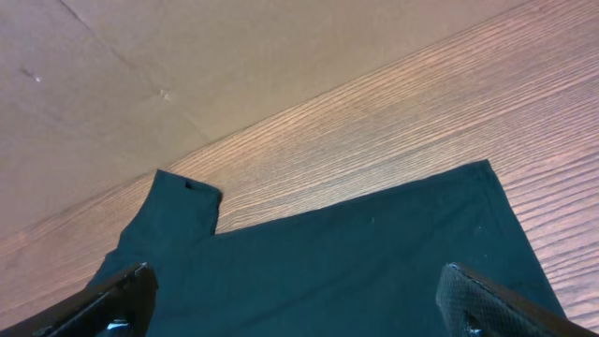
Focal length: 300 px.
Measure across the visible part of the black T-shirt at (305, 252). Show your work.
Actual span ~ 58.6 cm
Endpoints: (105, 259), (530, 246)
Span in the image = sqrt((530 - 105)**2 + (259 - 246)**2) = 425 px
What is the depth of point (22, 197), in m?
0.55
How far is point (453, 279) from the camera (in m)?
0.09
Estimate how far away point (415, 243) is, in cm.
34.6
